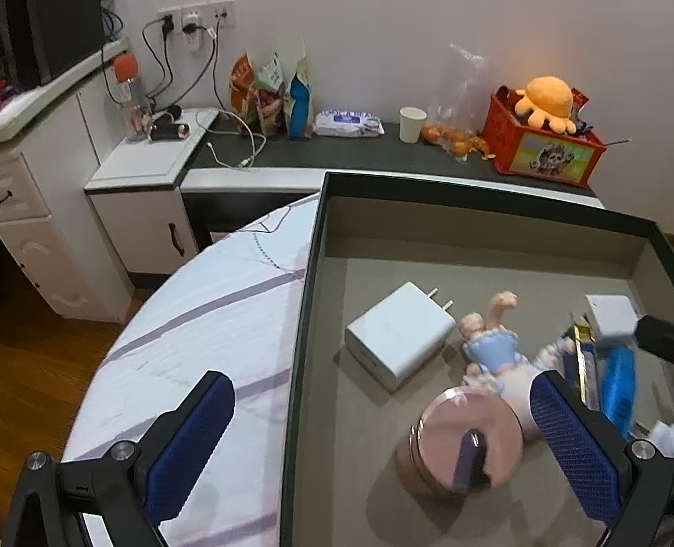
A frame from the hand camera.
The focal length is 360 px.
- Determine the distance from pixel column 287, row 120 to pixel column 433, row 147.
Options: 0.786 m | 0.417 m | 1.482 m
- 0.417 m
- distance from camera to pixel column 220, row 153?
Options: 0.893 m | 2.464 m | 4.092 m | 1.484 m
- 0.893 m
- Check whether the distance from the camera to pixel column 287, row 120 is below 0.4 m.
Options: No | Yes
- No
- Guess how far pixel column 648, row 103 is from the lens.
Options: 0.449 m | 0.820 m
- 0.820 m
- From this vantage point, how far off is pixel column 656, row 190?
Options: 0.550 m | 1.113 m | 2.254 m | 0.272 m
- 1.113 m
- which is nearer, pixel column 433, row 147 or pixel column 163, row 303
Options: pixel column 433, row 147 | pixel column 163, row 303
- pixel column 163, row 303
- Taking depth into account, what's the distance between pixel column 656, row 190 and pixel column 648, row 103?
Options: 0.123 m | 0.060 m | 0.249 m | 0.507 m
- 0.507 m
